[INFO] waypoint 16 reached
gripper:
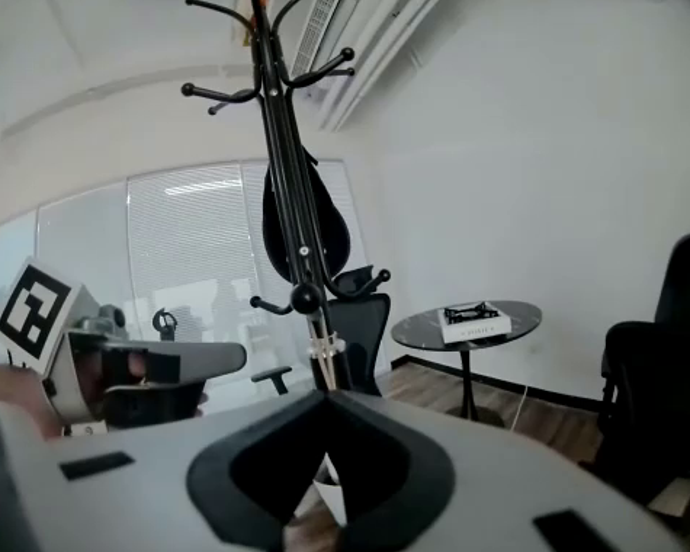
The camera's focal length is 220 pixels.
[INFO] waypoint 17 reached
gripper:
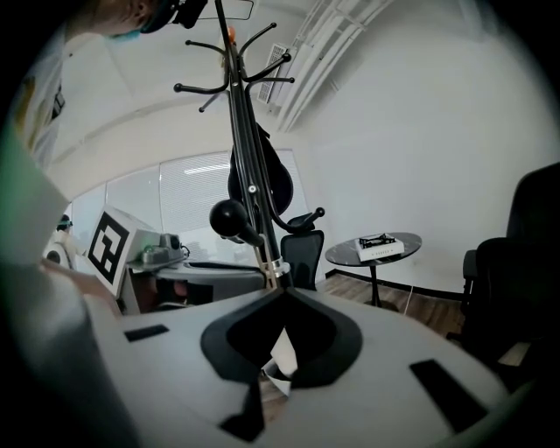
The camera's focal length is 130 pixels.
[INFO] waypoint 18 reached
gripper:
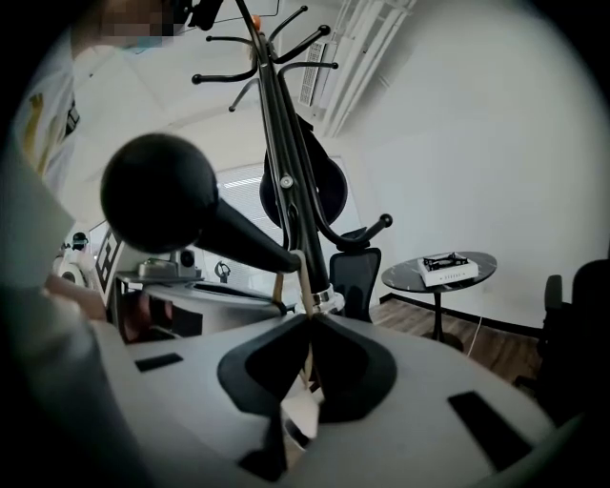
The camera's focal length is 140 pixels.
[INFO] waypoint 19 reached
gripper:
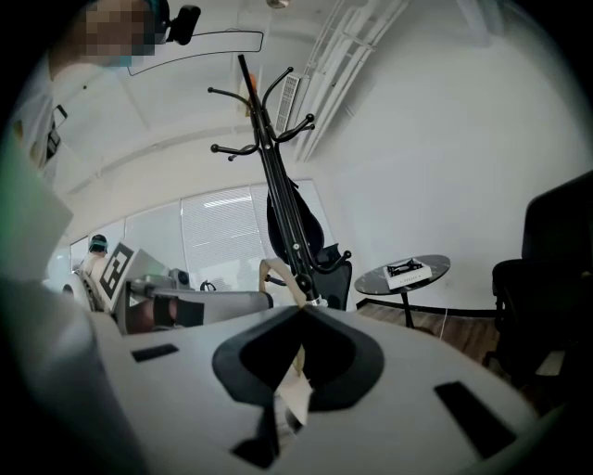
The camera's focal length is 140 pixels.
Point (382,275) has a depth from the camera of 3.6 ft.
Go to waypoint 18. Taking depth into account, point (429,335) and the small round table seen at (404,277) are 2.7 ft apart.
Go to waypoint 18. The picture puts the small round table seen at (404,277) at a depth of 2.7 ft.
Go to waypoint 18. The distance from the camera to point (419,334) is 3.4 ft.
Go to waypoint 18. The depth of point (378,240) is 6.4 ft.
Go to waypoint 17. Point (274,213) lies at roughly 0.7 ft from the camera.
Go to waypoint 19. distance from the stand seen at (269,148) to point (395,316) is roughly 6.9 ft
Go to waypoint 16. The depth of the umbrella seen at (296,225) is 0.8 ft.
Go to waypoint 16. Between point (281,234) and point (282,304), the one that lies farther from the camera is point (282,304).
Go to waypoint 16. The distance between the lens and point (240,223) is 5.7 ft.
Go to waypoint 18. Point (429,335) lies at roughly 3.1 ft from the camera.
